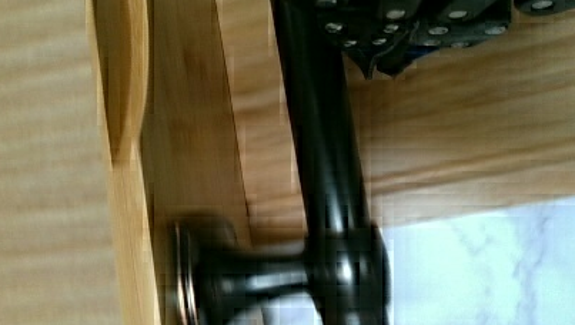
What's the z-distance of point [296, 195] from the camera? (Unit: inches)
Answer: 8.4 in.
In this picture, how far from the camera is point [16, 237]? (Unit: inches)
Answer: Close to 9.8 in.
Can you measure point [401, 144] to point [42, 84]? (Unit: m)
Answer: approx 0.199 m
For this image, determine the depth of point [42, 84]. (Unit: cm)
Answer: 24.8 cm.
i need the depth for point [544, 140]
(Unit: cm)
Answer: Roughly 19.4 cm.
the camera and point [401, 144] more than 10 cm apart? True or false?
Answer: true
